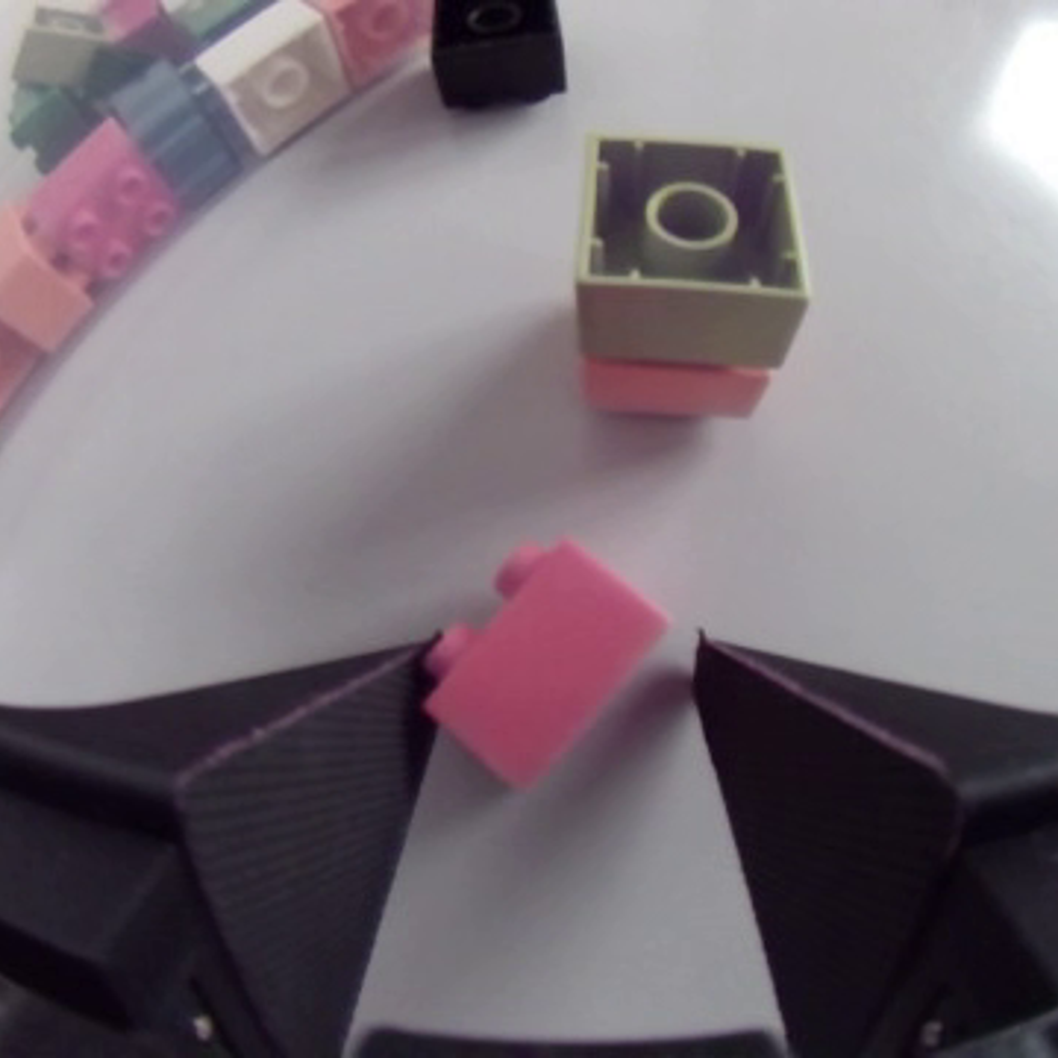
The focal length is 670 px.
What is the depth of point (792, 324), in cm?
8.8
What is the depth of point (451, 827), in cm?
10.9
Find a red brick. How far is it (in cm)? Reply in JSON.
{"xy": [542, 662], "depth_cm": 9.3}
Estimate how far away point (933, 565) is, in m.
0.116
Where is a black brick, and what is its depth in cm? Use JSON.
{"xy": [495, 45], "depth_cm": 13.2}
